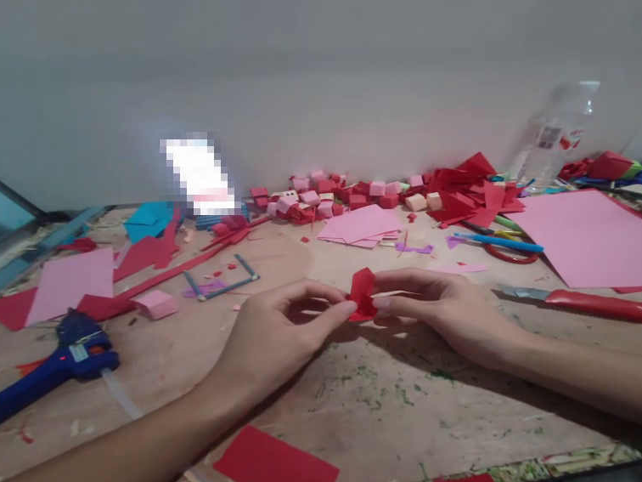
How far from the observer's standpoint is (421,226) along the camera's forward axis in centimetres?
44.2

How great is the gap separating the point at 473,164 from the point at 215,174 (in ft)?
1.633

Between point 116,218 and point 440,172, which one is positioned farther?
point 116,218

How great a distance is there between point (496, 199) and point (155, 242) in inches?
23.64

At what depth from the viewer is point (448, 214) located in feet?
1.505

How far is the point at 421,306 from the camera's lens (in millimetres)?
204

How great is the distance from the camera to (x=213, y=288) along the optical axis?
1.181 ft

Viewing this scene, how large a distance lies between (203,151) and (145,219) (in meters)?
0.199

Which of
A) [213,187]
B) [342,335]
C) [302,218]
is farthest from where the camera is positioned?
[213,187]

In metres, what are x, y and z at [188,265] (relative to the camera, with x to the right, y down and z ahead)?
(-0.190, 0.050, 0.421)

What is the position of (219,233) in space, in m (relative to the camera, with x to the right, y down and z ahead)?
(-0.165, -0.014, 0.483)

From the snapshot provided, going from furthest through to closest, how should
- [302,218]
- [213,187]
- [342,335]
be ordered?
[213,187]
[302,218]
[342,335]

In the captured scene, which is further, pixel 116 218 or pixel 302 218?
pixel 116 218

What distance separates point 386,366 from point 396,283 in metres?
0.105

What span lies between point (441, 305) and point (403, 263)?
0.557 feet

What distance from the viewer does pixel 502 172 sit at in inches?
22.19

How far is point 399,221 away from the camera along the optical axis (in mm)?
462

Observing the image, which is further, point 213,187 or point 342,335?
point 213,187

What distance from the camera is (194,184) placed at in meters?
0.576

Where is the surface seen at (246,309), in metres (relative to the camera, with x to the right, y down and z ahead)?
(-0.056, 0.071, 0.211)

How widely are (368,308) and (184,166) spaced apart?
1.705 feet

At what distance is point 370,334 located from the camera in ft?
0.866

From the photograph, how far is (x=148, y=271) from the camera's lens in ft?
1.369
